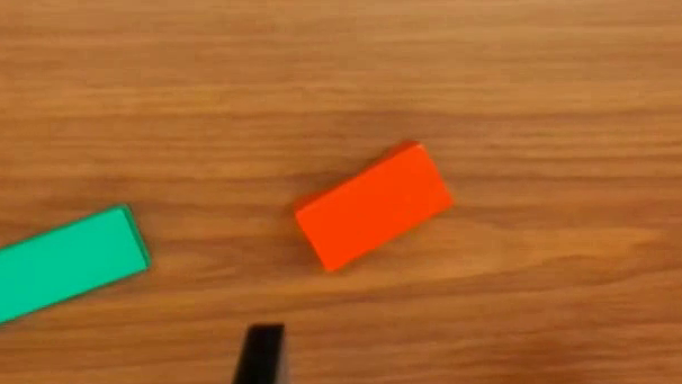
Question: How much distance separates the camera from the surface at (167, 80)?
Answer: 36.6 centimeters

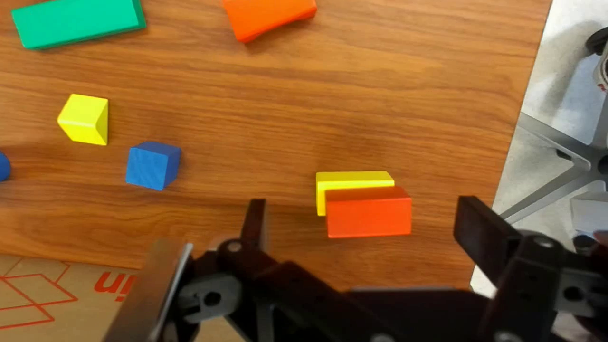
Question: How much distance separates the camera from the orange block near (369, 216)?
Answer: 26.3 centimeters

